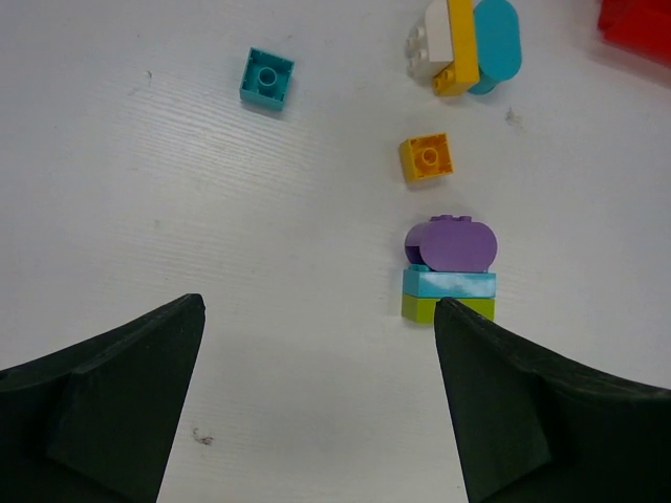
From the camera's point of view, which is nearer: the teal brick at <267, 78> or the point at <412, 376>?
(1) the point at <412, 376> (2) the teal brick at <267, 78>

2

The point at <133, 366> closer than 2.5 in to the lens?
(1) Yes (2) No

2

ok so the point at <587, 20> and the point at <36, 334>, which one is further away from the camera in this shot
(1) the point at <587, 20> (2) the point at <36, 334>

1

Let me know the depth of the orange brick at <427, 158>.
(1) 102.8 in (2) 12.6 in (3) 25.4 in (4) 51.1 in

2

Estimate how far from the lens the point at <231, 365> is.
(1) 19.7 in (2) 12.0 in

2

